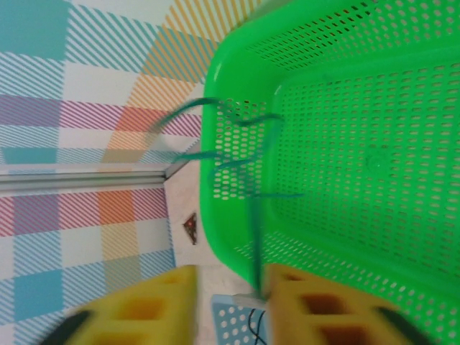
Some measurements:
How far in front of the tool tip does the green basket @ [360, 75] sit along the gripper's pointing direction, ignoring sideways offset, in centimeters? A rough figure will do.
23 centimeters

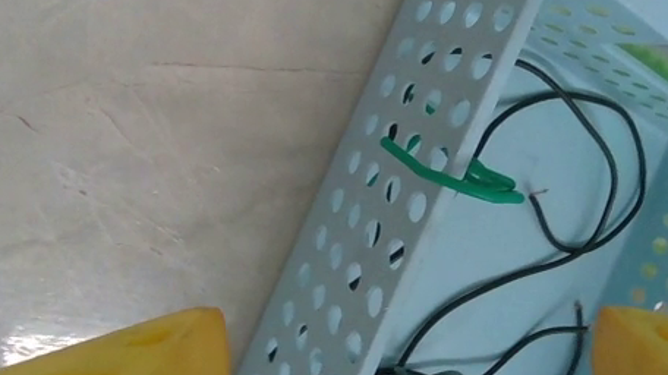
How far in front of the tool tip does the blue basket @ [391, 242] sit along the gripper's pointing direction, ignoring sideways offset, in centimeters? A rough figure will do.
7 centimeters

